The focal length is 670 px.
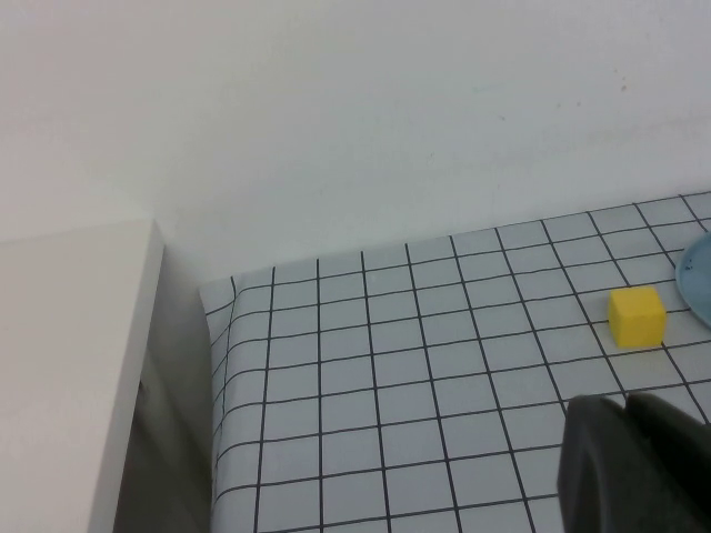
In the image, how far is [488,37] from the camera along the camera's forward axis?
615 mm

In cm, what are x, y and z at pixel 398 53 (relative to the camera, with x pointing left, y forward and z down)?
(-3.6, 61.9, -20.0)

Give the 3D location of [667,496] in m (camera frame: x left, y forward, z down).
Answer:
(-0.037, 0.082, 0.027)

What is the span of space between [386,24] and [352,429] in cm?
35.4

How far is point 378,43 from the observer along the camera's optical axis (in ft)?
2.005

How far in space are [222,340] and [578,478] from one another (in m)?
0.639

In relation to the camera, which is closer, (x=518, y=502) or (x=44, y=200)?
(x=518, y=502)

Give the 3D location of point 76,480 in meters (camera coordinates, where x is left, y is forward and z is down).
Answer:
(0.191, 0.461, 0.141)

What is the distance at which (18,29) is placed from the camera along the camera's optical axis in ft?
1.901

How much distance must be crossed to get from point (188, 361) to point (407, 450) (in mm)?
405

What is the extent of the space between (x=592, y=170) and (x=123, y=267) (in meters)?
0.488

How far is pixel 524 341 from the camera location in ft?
2.011

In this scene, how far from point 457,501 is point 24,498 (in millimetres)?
299

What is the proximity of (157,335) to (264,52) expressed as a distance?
0.384m

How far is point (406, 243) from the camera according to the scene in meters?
0.759

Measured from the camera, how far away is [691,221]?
2.320 feet

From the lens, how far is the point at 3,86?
2.005 ft

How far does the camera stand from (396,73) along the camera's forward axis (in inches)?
24.84

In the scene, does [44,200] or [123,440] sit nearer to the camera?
[123,440]

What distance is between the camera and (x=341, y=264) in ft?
2.458
